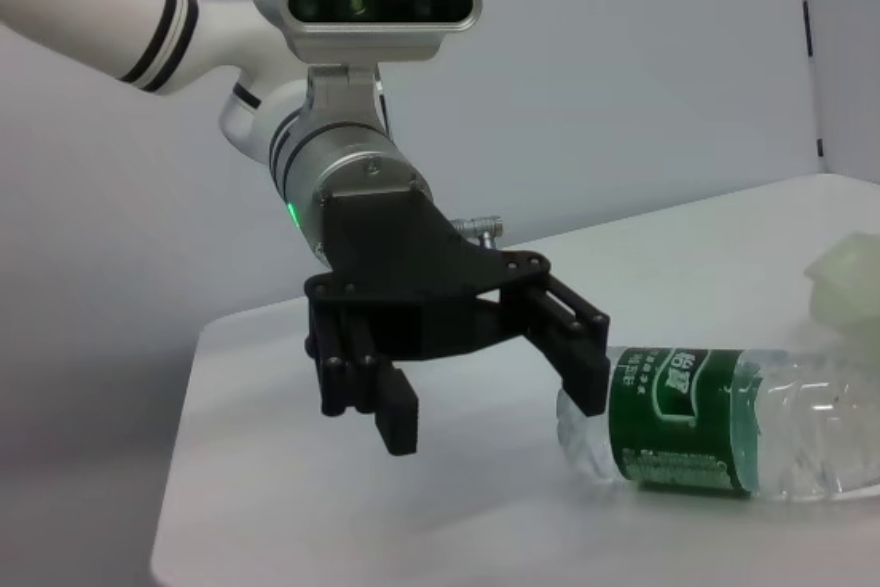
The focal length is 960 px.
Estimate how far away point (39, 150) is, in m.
0.800
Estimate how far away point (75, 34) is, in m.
0.484
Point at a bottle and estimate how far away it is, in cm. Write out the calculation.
Position in the image: (742, 423)
Edges: (773, 498), (778, 351)
Span in the image = √((778 - 773)² + (498 - 351)²) = 147 px
True span ≈ 6.1 cm
Depth = focal length × true span / span in the image = 960 × 6.1 / 147 = 39.8 cm
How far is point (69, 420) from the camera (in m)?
0.855
